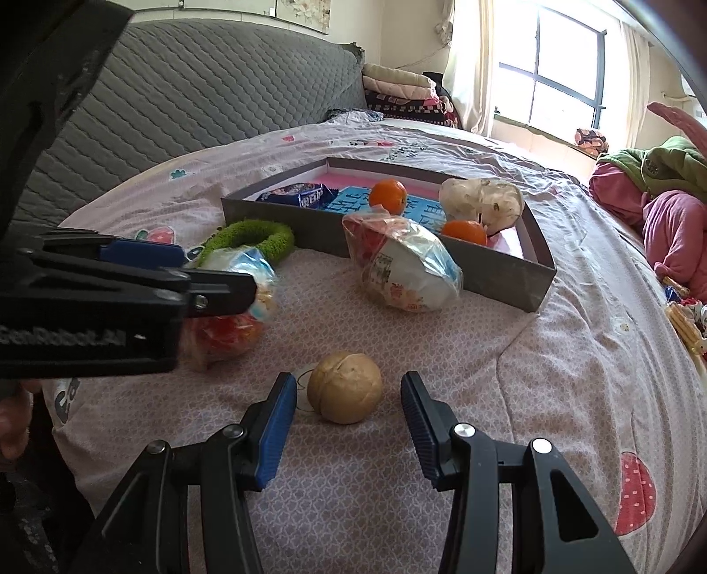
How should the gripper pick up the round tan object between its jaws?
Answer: Close both jaws evenly around its middle and grip it firmly enough that it doesn't roll away.
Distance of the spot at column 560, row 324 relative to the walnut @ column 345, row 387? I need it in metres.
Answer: approx. 0.169 meters
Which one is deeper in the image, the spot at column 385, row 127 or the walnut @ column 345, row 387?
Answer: the spot at column 385, row 127
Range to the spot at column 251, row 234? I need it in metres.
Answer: approx. 0.216 meters
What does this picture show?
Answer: Black gripper jaws reach over a patterned bedspread scattered with small items, with a shallow box of things and a bright window further back.
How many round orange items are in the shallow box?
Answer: Two.
